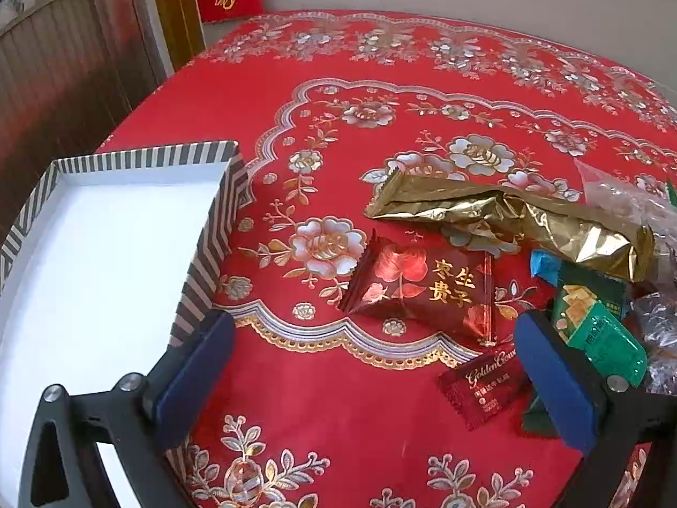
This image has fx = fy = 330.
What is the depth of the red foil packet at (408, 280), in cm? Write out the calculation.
Real size ≈ 7.7 cm
Endpoints: (356, 268), (493, 301)
Size in the image = √((493 - 356)² + (301 - 268)²) = 141 px
Distance = focal length × real size / size in the image = 330 × 7.7 / 141 = 18.0 cm
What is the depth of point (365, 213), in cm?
21.7
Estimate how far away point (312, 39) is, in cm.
42.2
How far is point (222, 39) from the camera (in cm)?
44.4
